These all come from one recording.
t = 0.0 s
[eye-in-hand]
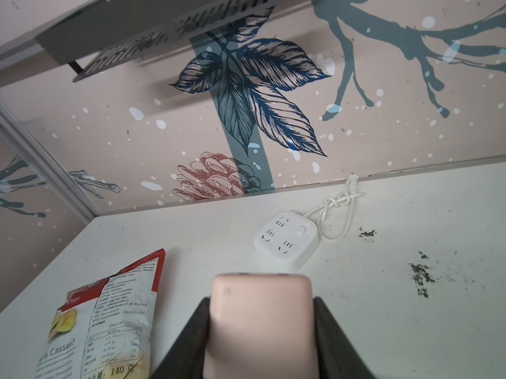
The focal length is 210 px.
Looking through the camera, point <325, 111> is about 0.444 m away.
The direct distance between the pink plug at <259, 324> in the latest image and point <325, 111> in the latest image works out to 0.444 m.
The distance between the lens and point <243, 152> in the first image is 0.534 m.
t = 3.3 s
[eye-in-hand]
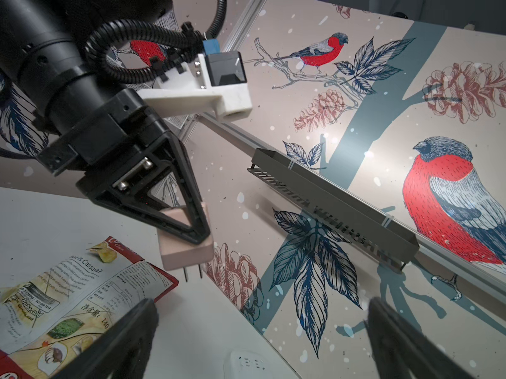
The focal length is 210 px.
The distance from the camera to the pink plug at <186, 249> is 0.167 m.
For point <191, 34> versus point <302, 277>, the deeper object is point <302, 277>.
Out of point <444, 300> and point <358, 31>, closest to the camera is point <444, 300>.
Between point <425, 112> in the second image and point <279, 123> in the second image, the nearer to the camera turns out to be point <425, 112> in the second image.
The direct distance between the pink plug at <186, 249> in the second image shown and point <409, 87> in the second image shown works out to 0.710 m.
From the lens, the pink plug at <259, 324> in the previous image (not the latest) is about 0.080 m away.
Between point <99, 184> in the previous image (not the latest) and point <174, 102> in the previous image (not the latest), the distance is 0.392 m.
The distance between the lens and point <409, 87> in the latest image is 0.574 m.
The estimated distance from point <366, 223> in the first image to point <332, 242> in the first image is 0.072 m.
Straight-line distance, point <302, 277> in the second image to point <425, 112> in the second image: 0.535 m.
